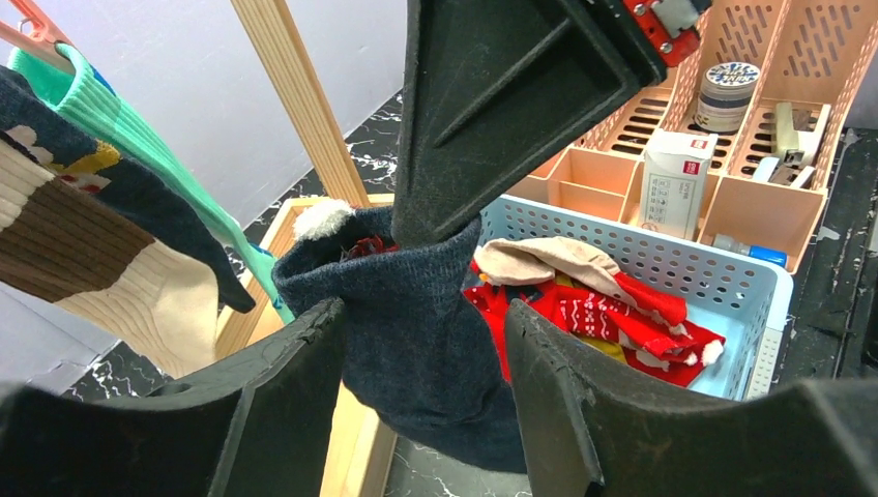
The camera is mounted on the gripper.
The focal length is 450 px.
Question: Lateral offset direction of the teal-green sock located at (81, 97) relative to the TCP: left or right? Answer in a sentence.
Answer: Aligning the TCP with the teal-green sock located at (81, 97) requires a shift to the left.

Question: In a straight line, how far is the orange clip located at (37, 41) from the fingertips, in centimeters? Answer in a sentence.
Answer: Right now, the orange clip located at (37, 41) is 27.3cm from the gripper tips.

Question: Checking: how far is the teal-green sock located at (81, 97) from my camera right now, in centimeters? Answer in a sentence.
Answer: The teal-green sock located at (81, 97) lies at roughly 24.1cm from the camera.

